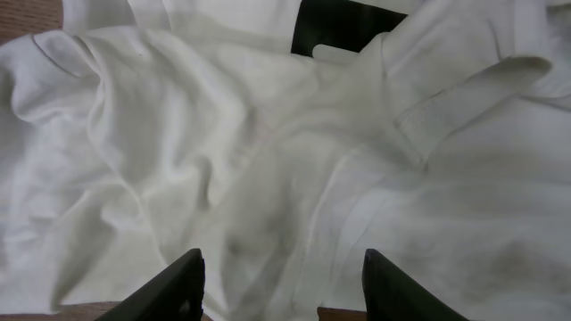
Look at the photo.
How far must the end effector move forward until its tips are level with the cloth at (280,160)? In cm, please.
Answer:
The cloth at (280,160): 4.7 cm.
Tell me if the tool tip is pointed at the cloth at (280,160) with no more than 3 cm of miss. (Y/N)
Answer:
Y.
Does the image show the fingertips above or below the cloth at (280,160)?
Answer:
The fingertips appear below the cloth at (280,160) in the image.
